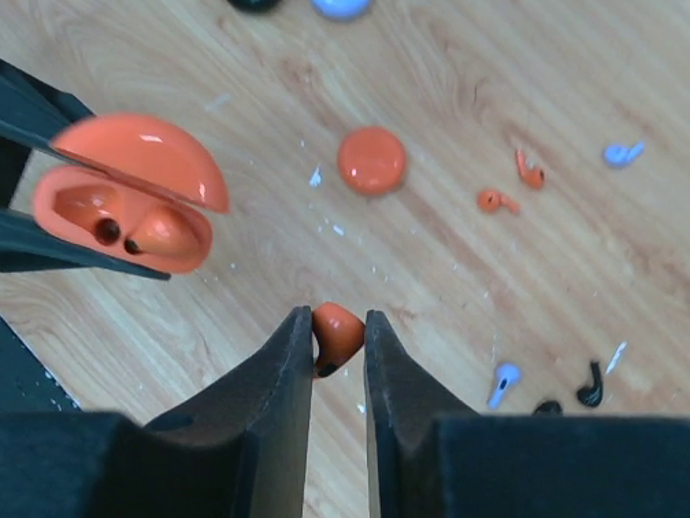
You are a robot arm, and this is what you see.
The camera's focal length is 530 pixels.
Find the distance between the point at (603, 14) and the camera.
41.8 centimeters
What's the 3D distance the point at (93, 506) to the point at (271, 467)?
4.2 centimeters
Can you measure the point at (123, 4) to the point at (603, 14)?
37.8 centimeters
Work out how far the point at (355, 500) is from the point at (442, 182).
23.1 centimeters
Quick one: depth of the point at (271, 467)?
7.2 centimeters
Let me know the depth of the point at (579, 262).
38.7 centimeters
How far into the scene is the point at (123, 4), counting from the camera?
40.8 centimeters
